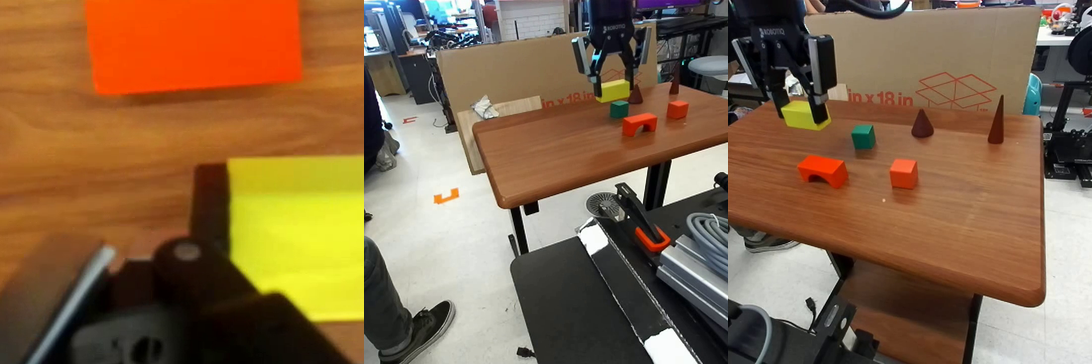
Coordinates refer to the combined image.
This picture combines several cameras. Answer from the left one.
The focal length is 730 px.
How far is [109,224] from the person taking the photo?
251 millimetres

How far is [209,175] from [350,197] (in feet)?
0.097

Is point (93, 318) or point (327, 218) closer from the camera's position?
point (93, 318)

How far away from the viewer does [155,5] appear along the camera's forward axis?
196 millimetres

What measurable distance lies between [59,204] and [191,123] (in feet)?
0.174

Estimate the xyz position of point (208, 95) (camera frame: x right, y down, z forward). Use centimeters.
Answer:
(0.9, -2.8, 23.3)

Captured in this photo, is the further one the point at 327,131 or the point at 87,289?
the point at 327,131

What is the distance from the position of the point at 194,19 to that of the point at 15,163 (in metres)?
0.087

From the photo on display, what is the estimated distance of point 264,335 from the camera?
0.094 m

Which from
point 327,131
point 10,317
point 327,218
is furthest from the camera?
point 327,131

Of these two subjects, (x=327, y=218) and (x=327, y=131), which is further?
(x=327, y=131)

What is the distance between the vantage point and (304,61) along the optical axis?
227 mm

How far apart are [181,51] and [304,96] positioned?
0.050 meters

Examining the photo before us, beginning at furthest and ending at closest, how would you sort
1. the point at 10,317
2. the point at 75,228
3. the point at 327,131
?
the point at 75,228 → the point at 327,131 → the point at 10,317

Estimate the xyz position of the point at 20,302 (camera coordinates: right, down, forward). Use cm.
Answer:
(-2.3, 1.7, 10.9)

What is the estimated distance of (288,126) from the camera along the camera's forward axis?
23.4 cm

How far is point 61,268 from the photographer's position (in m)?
0.116

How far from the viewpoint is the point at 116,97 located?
0.237 m

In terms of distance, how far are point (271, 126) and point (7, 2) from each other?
0.093 meters

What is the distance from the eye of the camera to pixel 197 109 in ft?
0.772

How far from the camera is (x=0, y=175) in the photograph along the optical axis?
0.819ft

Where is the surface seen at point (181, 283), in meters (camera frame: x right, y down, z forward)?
(0.000, 0.015, 0.114)

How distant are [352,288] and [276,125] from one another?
92 mm
